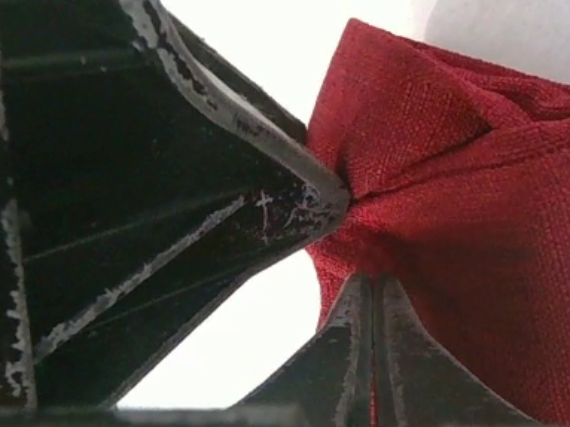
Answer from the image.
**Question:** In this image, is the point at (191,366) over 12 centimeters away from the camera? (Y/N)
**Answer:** Y

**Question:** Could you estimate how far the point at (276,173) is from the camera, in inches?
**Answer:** Maybe 4.7 inches.

